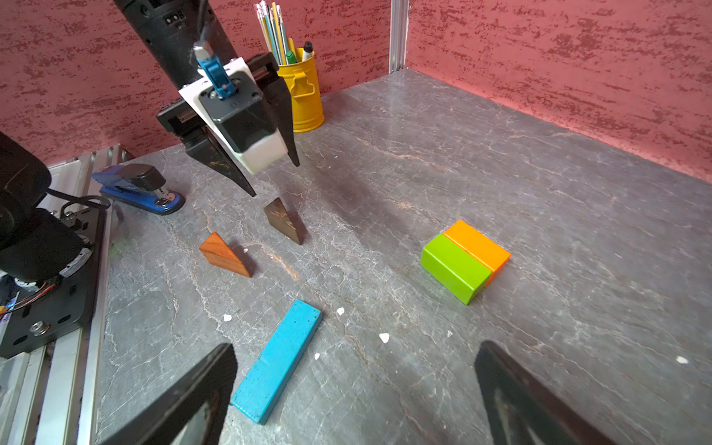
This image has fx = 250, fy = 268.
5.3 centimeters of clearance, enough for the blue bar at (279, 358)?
yes
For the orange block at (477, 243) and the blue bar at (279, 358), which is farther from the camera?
orange block
